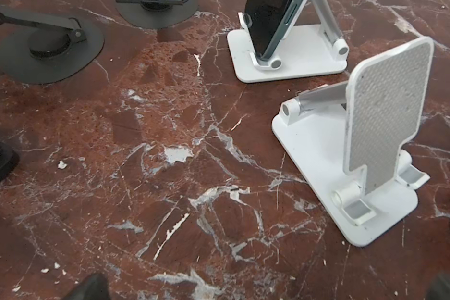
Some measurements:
Longest visible extent of the black stand at x=53, y=45? [millimeters] Roughly is fine.

Best guess, 83mm.

Please tell me the depth of the black stand at x=53, y=45 as seen from the camera. [millimeters] Roughly is fine.

That's 286mm.

From this photo, how wide is the black stand at x=53, y=45? [millimeters] Roughly is fine.

Roughly 56mm.

